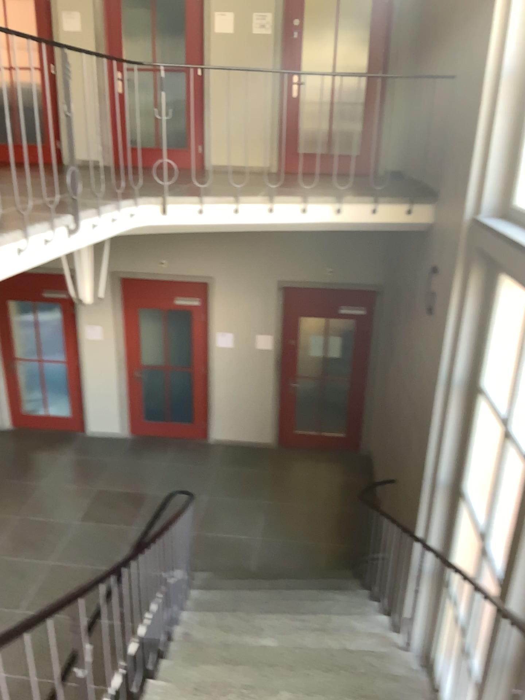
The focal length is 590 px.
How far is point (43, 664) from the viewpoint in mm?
1934

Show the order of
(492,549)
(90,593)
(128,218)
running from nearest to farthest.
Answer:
(90,593)
(492,549)
(128,218)

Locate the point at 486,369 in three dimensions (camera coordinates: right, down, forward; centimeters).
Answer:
(150, 14, 398)

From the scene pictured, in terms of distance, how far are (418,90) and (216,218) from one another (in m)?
1.83

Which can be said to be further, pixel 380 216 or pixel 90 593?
pixel 380 216

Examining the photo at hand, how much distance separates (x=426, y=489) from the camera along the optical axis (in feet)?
15.5

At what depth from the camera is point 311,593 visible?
16.0 feet

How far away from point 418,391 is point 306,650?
2.20 m

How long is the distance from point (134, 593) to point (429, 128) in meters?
3.78

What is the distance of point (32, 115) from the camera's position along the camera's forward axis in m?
2.85

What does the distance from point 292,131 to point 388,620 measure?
3779 mm

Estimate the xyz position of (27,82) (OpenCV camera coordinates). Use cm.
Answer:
(-112, -126, 279)

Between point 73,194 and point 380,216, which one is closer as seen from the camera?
point 73,194

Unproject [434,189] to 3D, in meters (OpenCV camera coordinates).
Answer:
(1.30, -1.21, 4.50)

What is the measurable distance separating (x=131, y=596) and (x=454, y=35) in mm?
4221

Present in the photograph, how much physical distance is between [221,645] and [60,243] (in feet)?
8.98

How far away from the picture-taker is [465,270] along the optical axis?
4.10 meters

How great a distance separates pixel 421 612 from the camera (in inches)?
164

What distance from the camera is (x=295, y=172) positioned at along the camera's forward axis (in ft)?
15.2

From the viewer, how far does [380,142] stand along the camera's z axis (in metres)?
4.71

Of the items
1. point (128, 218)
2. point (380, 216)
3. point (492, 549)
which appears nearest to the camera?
point (492, 549)

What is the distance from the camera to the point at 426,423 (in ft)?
15.3
